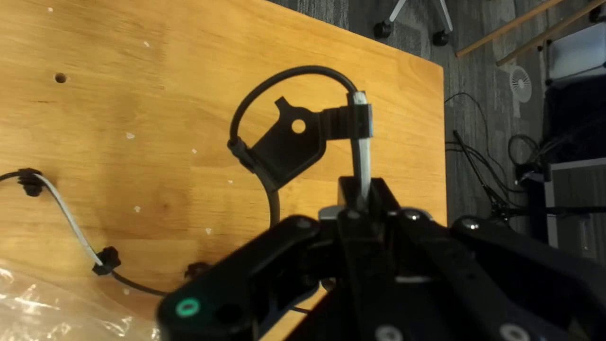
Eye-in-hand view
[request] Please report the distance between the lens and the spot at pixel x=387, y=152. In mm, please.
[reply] 507 mm.
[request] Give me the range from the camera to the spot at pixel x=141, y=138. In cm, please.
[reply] 35 cm.
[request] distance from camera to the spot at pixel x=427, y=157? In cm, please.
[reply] 55 cm.
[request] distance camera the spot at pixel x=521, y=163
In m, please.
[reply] 2.15 m.
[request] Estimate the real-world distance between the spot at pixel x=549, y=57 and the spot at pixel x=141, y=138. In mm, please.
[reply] 3101 mm.
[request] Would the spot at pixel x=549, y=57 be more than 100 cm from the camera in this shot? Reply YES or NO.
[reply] YES.
